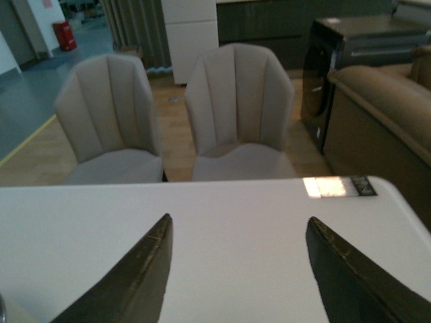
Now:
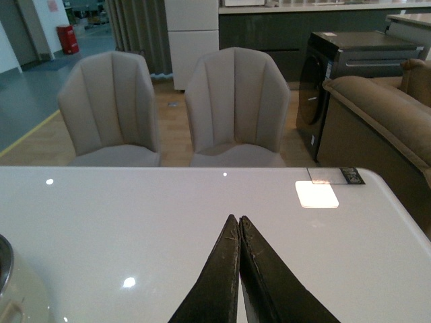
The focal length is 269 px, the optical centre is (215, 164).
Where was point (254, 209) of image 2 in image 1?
[261, 227]
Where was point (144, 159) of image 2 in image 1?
[146, 163]
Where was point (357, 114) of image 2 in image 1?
[365, 108]
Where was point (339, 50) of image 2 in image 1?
[343, 38]
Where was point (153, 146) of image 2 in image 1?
[154, 150]
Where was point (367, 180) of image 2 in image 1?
[379, 191]
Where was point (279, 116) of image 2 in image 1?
[284, 114]
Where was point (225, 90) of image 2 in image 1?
[226, 90]
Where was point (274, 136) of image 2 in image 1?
[279, 135]
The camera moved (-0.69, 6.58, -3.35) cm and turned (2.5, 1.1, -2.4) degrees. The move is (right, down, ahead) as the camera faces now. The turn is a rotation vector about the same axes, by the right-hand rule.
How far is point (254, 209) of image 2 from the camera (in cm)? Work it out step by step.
Match in image 1: (261, 227)
Lens distortion: small
Without the rotation = (261, 227) rotated by (-2.5, -1.1, 2.4) degrees = (253, 241)
Disparity in y = 241 - 209 = 32 px
Pixels from centre = 241 - 164 = 77 px
Depth = (focal length * move down - pixels from centre * move ahead) / disparity = (269 * 6.58 - 77 * (-3.35)) / 32 = (1770.02 - (-257.95)) / 32 = 2027.97 / 32 = 63.4 cm
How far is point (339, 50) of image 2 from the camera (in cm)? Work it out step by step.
Match in image 1: (343, 38)
Lens distortion: small
Without the rotation = (343, 38) rotated by (-2.5, -1.1, 2.4) degrees = (339, 58)
Disparity in y = 58 - 50 = 8 px, too small to triangulate
Estimated depth ~ 159.5 cm
